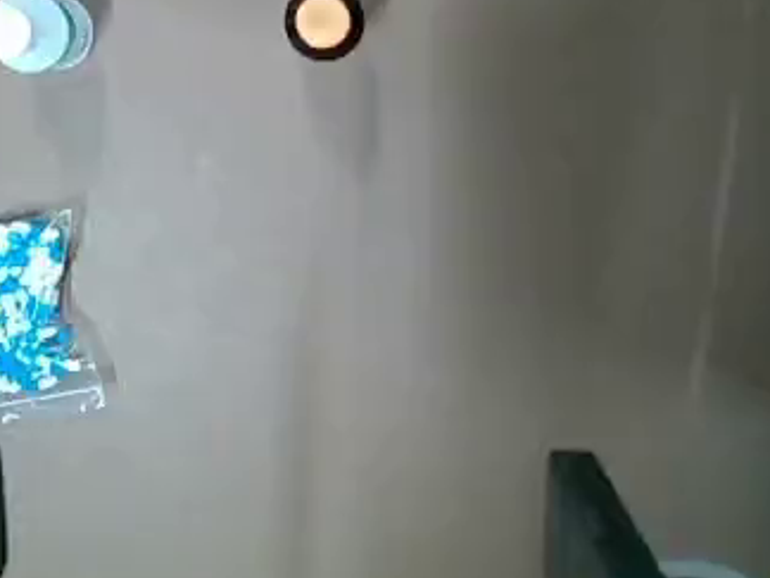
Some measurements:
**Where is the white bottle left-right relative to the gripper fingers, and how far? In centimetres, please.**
16.0 left

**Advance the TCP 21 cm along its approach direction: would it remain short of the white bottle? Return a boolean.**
true

